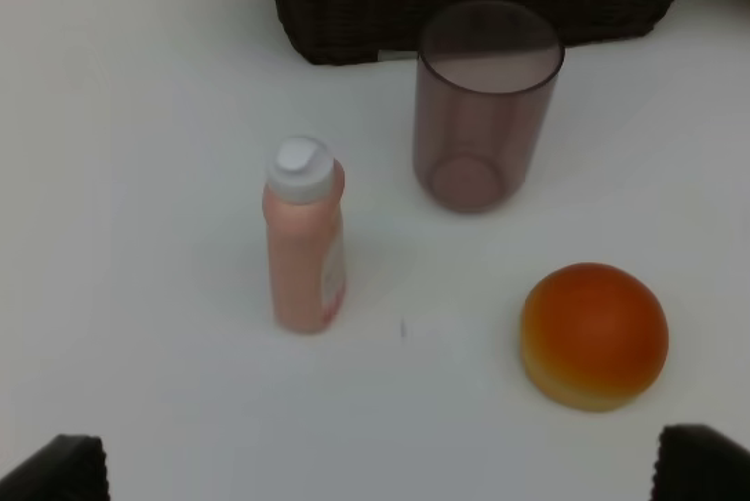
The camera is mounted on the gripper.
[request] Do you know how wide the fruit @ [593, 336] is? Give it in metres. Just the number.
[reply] 0.065
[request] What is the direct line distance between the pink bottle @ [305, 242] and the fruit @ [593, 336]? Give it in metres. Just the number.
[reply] 0.132
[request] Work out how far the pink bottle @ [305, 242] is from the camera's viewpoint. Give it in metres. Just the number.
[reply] 0.349
